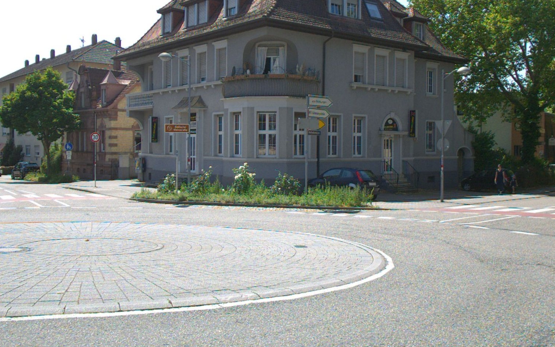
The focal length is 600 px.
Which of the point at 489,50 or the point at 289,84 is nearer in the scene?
the point at 289,84

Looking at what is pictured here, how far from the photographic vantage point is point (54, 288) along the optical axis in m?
6.39

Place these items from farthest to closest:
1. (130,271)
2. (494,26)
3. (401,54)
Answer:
(494,26), (401,54), (130,271)

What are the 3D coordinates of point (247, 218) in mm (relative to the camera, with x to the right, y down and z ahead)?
(-888, 1244, 17437)

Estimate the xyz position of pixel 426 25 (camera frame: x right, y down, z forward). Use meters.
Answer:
(11.76, -11.13, 46.86)

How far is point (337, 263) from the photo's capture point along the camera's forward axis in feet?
29.0

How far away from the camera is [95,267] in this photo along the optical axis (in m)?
8.07

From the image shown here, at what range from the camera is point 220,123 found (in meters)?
33.4

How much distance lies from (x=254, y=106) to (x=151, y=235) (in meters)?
17.8

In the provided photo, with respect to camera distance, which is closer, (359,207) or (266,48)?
(359,207)

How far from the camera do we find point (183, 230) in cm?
1351

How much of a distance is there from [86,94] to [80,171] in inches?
253

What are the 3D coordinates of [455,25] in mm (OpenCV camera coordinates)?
(13178, -10412, 43920)

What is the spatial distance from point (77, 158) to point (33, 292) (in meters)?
49.0

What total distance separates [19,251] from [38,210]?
9796 mm

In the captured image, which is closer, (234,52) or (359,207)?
(359,207)

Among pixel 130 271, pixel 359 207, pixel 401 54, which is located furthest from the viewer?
pixel 401 54

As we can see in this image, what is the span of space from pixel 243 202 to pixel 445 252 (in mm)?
11612

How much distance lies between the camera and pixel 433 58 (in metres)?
40.1

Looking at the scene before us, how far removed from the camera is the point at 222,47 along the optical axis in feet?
106

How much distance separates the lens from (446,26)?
158 ft

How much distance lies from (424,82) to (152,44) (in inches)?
718

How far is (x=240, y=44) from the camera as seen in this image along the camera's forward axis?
1223 inches
